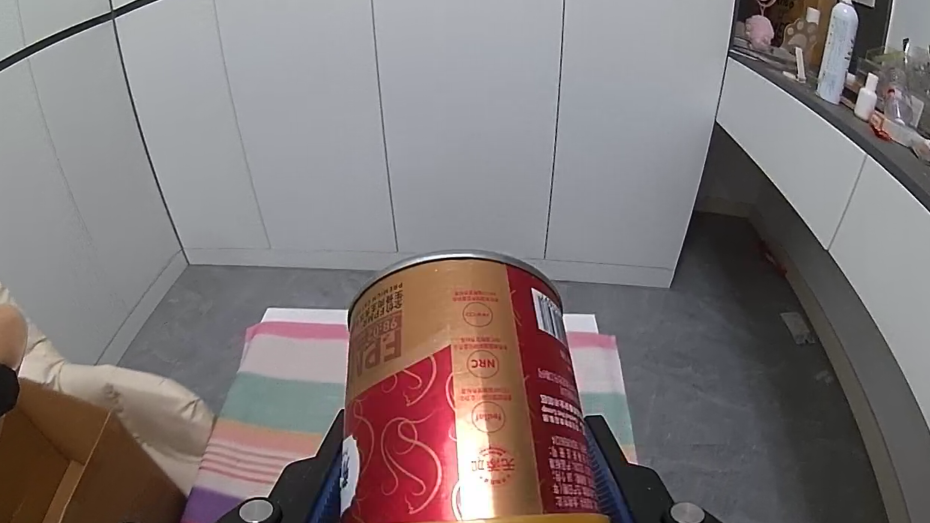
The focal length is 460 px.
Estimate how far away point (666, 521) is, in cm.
7.1
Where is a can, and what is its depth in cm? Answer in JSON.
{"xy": [466, 455], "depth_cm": 7.3}
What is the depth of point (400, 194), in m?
1.329
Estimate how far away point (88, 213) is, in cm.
104.4
